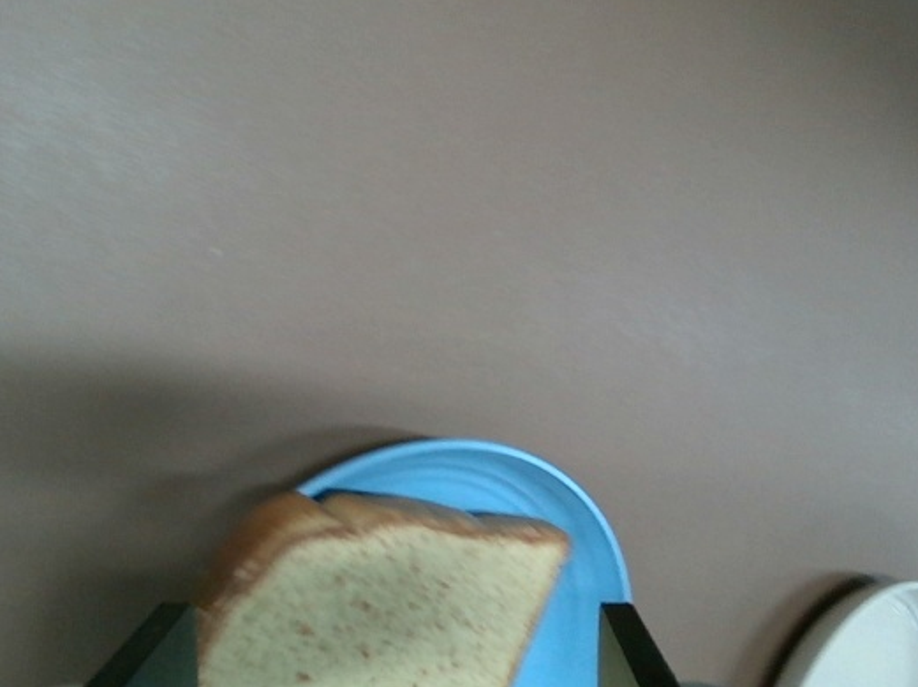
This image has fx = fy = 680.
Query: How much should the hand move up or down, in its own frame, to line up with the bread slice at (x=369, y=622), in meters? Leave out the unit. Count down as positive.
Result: 0.029
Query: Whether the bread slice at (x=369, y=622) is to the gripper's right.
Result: No
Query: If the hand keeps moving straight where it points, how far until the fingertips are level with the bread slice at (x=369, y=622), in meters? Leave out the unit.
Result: 0.057
